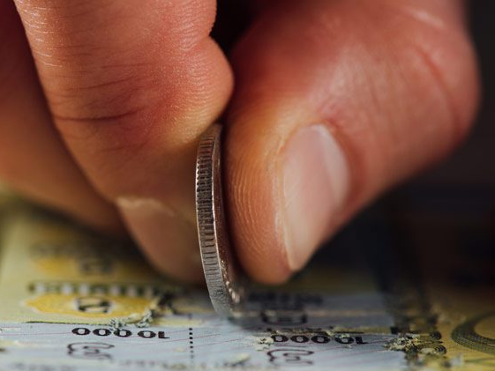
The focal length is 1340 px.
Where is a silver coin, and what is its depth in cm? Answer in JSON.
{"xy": [215, 226], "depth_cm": 14.0}
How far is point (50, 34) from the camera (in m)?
0.136
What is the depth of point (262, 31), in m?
0.156
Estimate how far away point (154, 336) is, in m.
0.145
